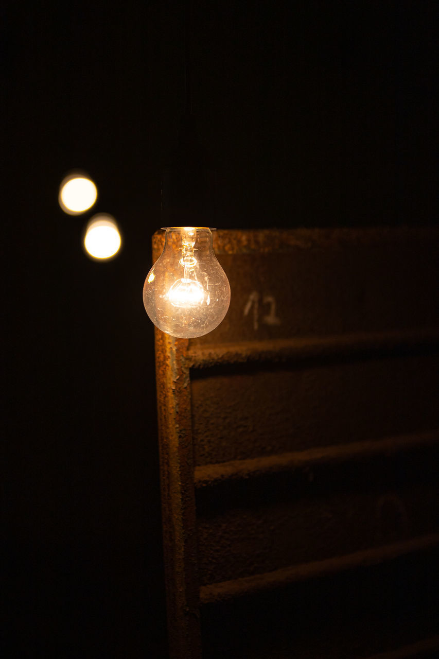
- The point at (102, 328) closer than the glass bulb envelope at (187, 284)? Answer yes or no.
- No.
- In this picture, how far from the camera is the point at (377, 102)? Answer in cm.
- 54.9 centimeters.
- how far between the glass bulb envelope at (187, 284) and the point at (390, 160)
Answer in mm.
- 261 millimeters.
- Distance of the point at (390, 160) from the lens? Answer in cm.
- 55.5 centimeters.
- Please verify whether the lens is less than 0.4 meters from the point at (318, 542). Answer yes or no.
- No.
